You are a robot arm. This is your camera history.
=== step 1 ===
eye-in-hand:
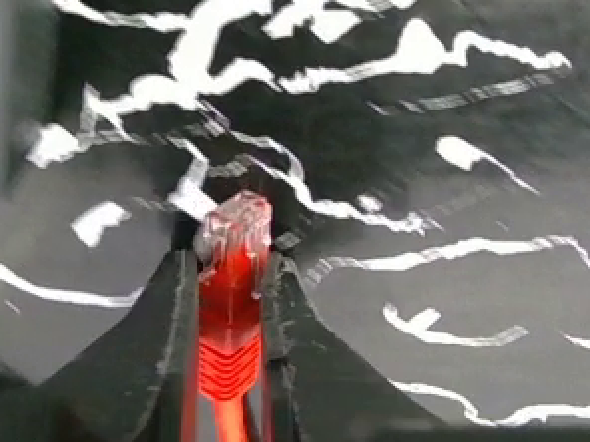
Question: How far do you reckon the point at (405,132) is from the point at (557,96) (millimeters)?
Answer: 26 millimetres

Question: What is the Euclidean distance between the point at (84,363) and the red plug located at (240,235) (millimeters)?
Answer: 52 millimetres

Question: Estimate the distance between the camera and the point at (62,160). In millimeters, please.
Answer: 141 millimetres

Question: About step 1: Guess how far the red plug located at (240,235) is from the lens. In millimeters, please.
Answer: 138 millimetres

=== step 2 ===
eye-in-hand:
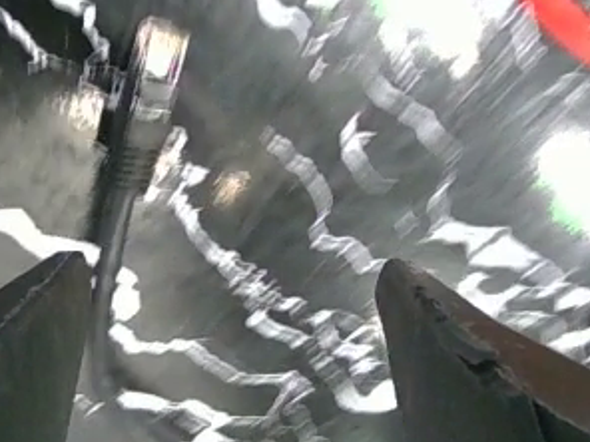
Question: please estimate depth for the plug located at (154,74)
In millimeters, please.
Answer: 198 millimetres

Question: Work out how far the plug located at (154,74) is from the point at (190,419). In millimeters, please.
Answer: 122 millimetres

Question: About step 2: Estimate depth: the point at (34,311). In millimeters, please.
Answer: 111 millimetres

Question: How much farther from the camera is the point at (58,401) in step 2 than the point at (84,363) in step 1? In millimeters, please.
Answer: 37 millimetres

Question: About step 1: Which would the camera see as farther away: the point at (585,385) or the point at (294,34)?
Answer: the point at (585,385)

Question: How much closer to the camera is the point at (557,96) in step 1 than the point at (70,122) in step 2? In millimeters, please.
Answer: 64 millimetres

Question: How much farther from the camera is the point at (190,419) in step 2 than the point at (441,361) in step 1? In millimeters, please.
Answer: 96 millimetres

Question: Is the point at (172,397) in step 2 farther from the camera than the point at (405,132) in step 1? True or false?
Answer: true

